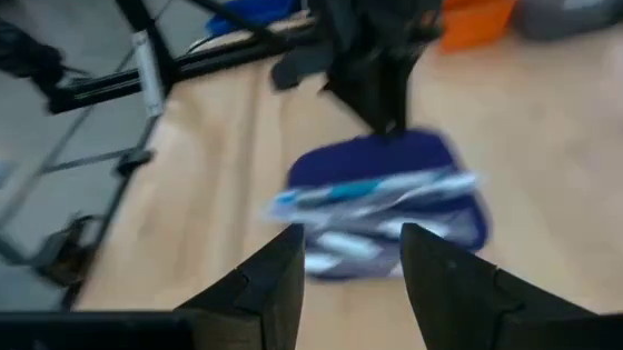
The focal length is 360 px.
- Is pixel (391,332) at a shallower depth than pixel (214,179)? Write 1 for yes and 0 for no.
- 1
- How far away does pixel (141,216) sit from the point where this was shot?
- Maybe 0.451 metres.
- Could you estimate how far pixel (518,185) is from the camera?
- About 0.345 metres from the camera.
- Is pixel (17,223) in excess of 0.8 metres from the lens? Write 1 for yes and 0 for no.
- 1
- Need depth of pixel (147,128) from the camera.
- The depth is 0.617 metres.
